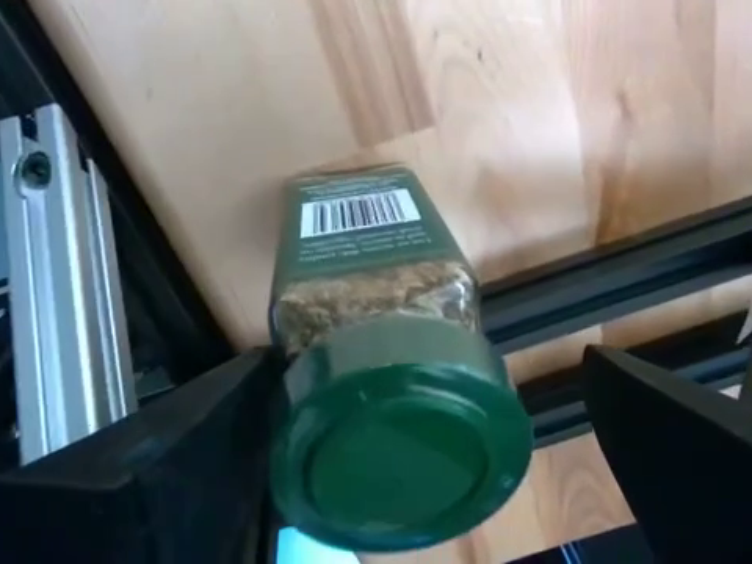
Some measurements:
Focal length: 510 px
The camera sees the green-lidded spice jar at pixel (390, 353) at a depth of 3.1 inches.
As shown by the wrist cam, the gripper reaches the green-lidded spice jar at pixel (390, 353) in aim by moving up.
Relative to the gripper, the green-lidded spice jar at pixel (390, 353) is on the left.
